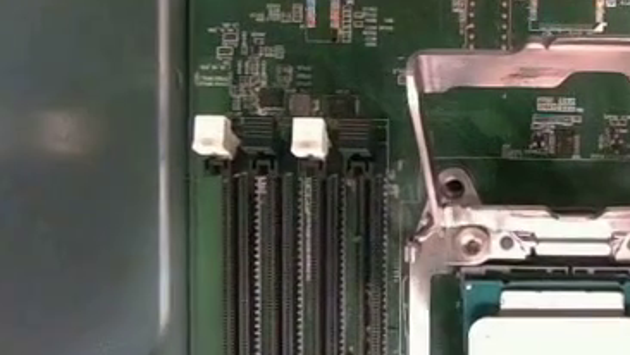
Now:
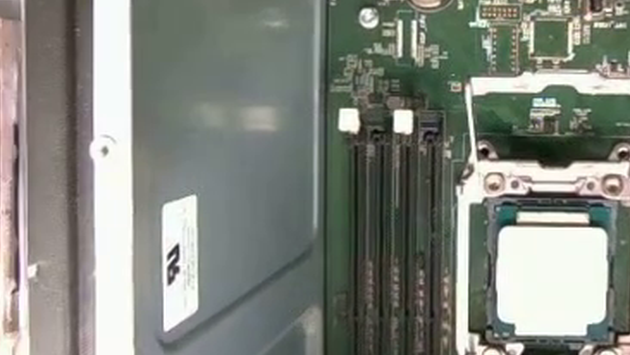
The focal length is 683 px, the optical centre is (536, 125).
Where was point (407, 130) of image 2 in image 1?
[317, 152]
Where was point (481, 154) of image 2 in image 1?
[448, 191]
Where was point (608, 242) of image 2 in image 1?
out of view
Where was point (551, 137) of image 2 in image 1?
[567, 162]
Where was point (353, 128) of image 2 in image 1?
[222, 149]
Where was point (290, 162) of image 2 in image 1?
[86, 217]
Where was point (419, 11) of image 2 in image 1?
out of view
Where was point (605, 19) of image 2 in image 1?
out of view
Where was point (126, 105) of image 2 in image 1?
out of view
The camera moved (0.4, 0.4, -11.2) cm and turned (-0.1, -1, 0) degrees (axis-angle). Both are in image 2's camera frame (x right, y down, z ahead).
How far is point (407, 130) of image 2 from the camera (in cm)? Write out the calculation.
Same point in image 1: (317, 152)
Lens distortion: small
Corrected for the turn = (317, 152) rotated by (0.1, 1, 0) degrees = (330, 151)
Disparity in x = 330 − 407 = -77 px
Pixels from centre = 330 − 536 = -206 px
Depth = (focal length × move right − pixels from centre × move ahead) / disparity = (683 × 0.4 − (-206) × (-11.2)) / (-77) = (273.2 − 2307.2) / (-77) = -2034 / (-77) = 26.4 cm
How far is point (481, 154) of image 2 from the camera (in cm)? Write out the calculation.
Same point in image 1: (448, 191)
Lens distortion: small
Corrected for the turn = (448, 191) rotated by (0.1, 1, 0) degrees = (460, 190)
Disparity in y = 190 − 154 = 36 px
Pixels from centre = 190 − 125 = 65 px
Depth = (focal length × move down − pixels from centre × move ahead) / disparity = (683 × 0.4 − 65 × (-11.2)) / 36 = (273.2 − (-728)) / 36 = 1001.2 / 36 = 27.8 cm
